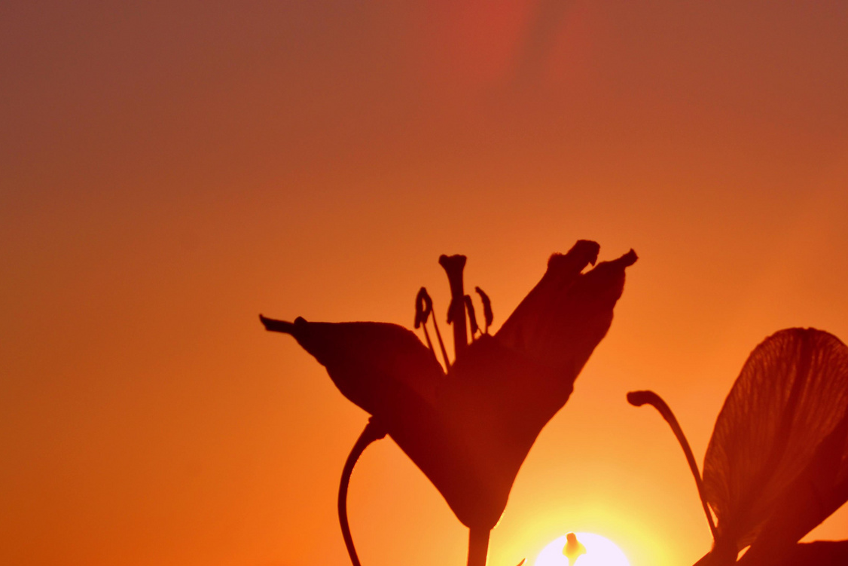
- Please report the distance between the lens and the backlit lily at (477, 380).
Options: 0.270 m | 0.797 m | 0.463 m
- 0.270 m
- Distance of the stamen at (683, 442) from the lens?
Options: 0.292 m | 0.199 m
- 0.292 m
- Report the depth value at point (390, 362).
Options: 0.133 m | 0.271 m
- 0.271 m
- I want to know how far point (825, 353) is from the camera.
Options: 0.138 m | 0.292 m | 0.065 m
- 0.292 m
- Give the 3D distance separating point (825, 353) and the stamen at (683, 442).
Options: 0.072 m | 0.027 m | 0.017 m | 0.044 m
- 0.027 m
- Work out how far point (535, 409) is from point (390, 362).
- 0.023 m
- How far from the camera would you say point (535, 409) is?
Options: 0.172 m | 0.420 m | 0.268 m
- 0.268 m
